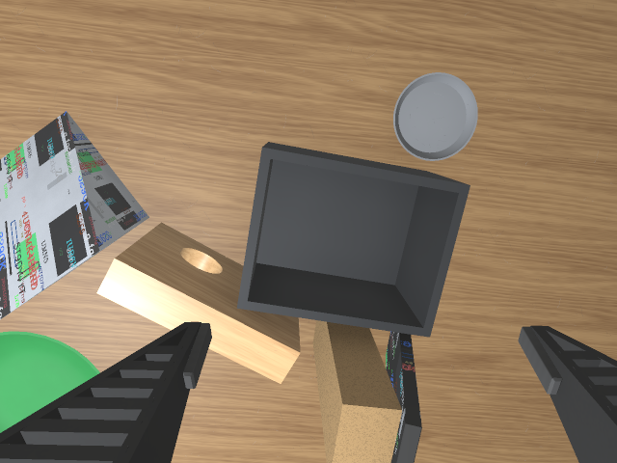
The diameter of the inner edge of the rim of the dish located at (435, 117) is 8 cm.
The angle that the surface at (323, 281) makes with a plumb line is 0°.
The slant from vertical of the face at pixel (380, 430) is 90°.
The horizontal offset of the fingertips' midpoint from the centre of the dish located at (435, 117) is 13 cm.
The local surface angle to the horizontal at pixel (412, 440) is 12°.
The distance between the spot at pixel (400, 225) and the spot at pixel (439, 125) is 10 cm.
